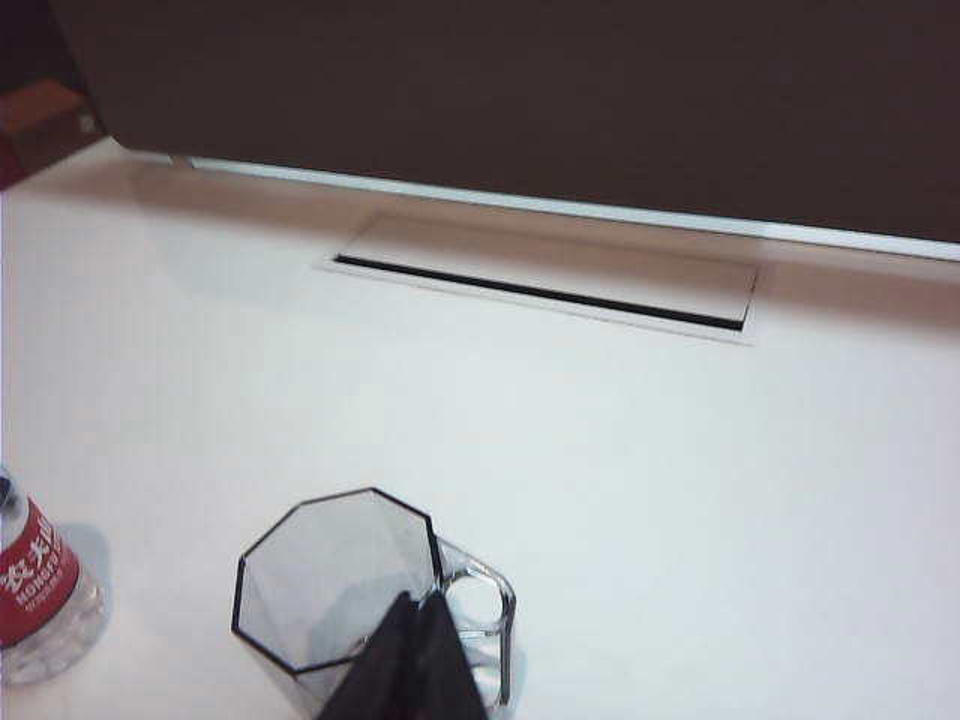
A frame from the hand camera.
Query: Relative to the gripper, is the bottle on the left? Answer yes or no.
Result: yes
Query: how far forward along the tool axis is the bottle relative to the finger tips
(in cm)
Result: 15.0 cm
